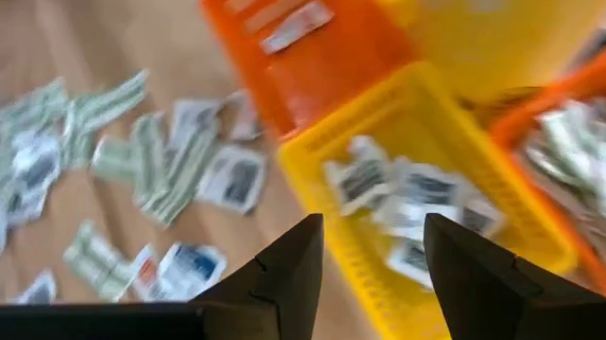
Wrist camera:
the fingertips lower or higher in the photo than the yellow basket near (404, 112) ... Lower.
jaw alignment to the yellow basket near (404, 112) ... Right: 3.4 cm; up: 0.2 cm.
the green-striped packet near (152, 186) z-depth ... 30.6 cm.
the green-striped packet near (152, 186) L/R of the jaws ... Left.
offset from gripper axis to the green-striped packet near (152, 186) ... Left: 18.5 cm; down: 6.8 cm.
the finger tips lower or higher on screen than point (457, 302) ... Higher.
